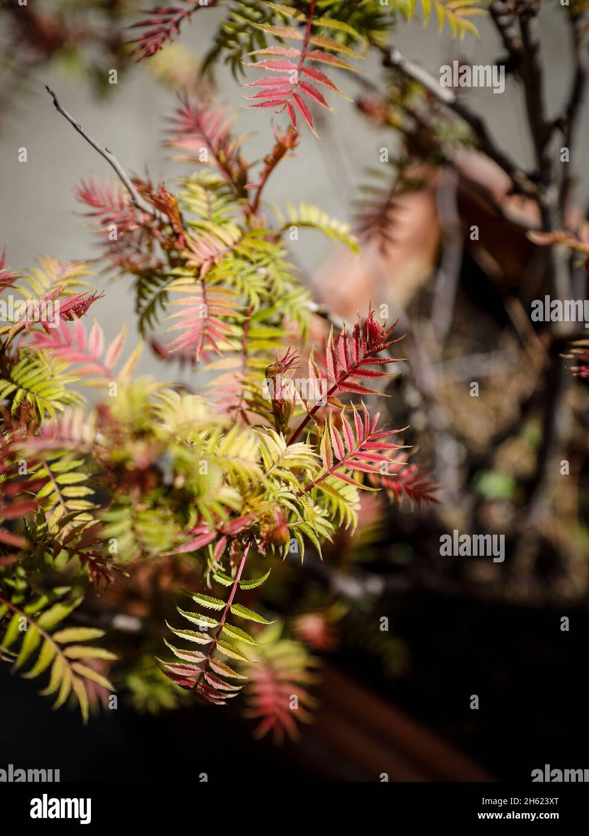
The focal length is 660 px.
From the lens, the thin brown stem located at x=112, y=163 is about 41.2 cm away.
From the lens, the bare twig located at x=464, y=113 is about 55.3 cm away.
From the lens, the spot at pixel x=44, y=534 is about 41.6 cm away.
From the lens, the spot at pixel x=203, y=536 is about 38.1 cm away.
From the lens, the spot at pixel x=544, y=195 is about 58.5 cm away.
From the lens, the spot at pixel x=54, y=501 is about 43.3 cm away.
